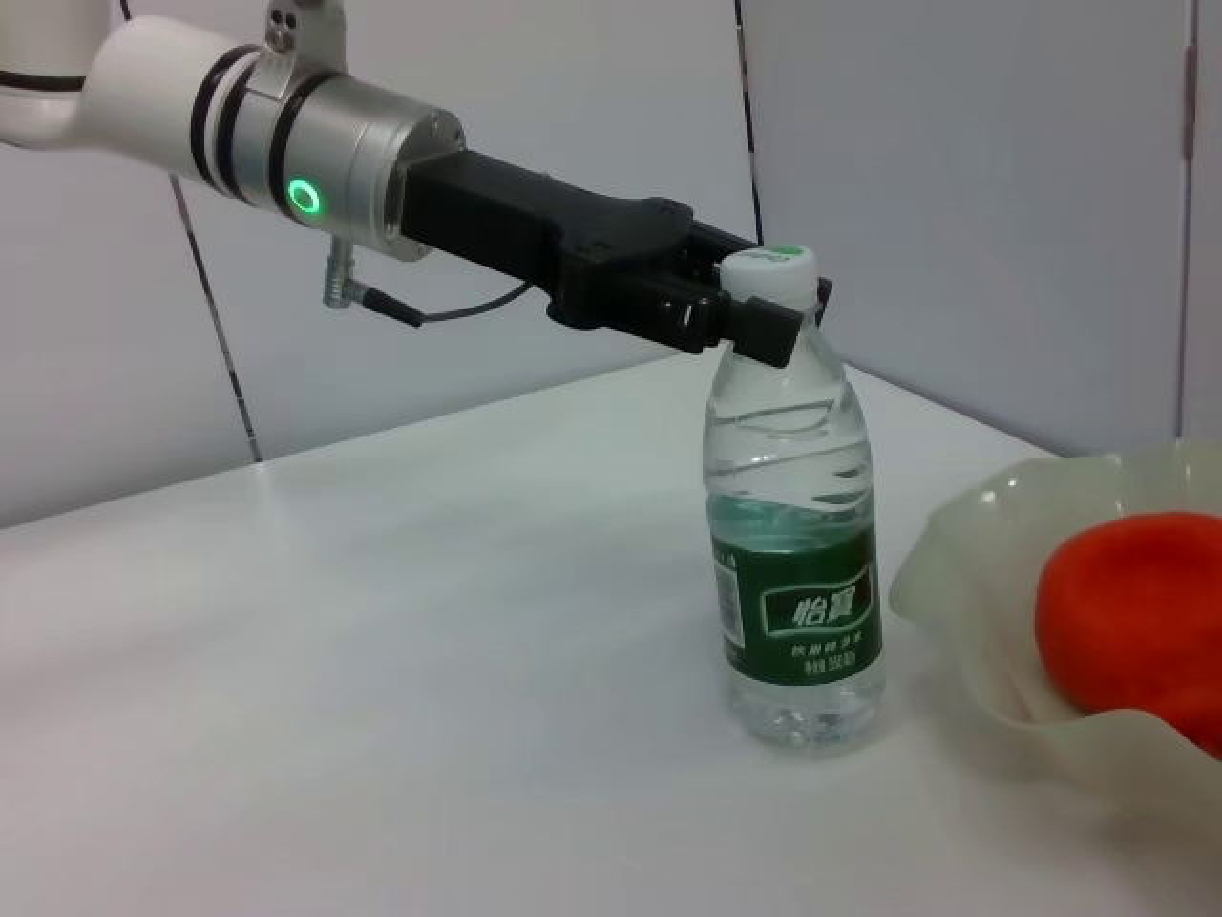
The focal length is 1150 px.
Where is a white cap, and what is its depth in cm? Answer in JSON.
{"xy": [764, 276], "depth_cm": 36.0}
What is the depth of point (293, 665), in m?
0.544
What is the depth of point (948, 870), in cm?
36.9
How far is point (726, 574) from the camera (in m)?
0.407
